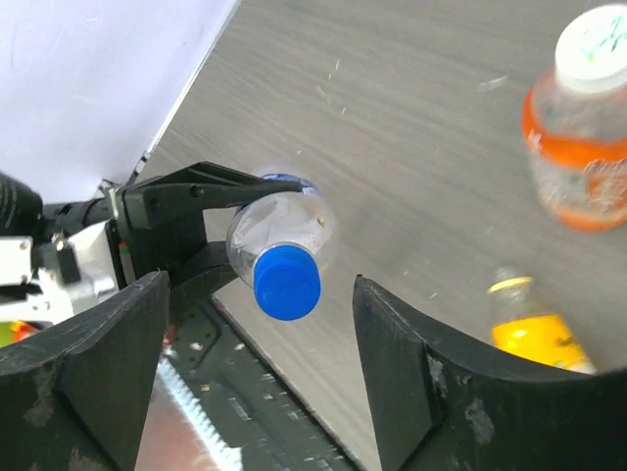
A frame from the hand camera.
Input: Would moving the blue cap seen at [286, 272] a bit to the left, as the camera sees it, bring it sideways closer to the orange bottle seen at [601, 110]?
Output: No
Input: If this photo were flipped left-to-right, would the blue cap seen at [286, 272] appear to the right or left of the orange bottle seen at [601, 110]?
Output: Right
Input: Measuring in pixels up from the bottom edge of the photo, is the yellow label seen at [537, 338] at a greater height than the orange bottle seen at [601, 110]?
Output: No
Input: With a gradient filter shading the lower part of the frame, which of the blue cap seen at [286, 272] or the orange bottle seen at [601, 110] receives heavier shading?
Output: The blue cap
